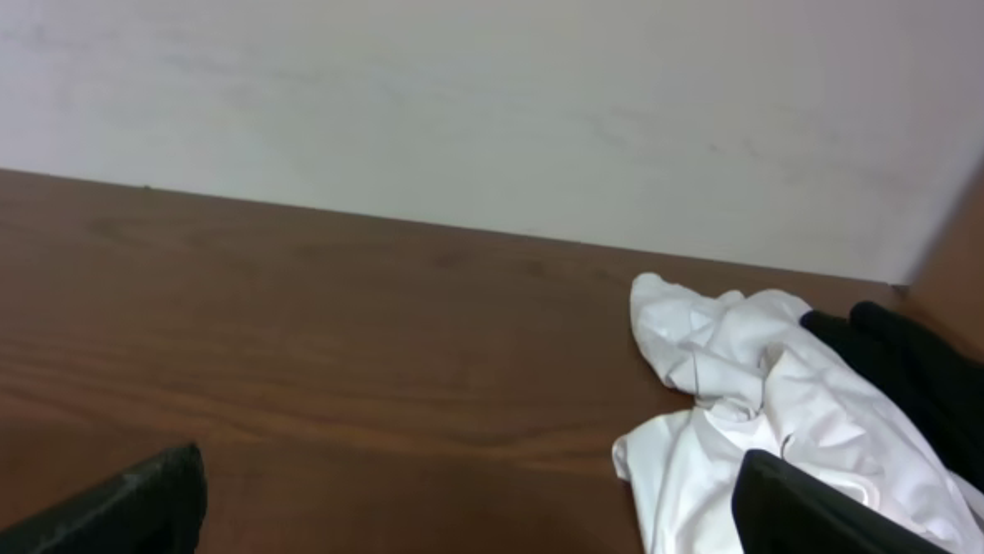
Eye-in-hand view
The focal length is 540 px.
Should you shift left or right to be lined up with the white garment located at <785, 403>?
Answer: Right
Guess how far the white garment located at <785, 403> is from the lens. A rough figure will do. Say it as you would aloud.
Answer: Fourteen inches
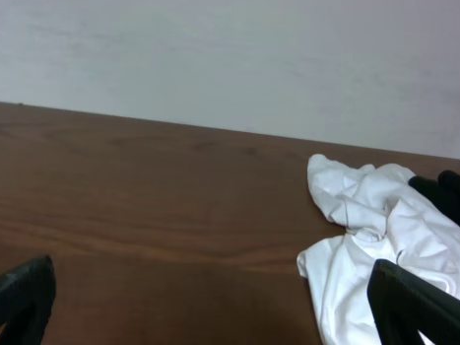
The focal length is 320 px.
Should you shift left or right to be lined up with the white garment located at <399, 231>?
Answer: Right
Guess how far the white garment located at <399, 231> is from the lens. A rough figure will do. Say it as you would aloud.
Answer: Fourteen inches
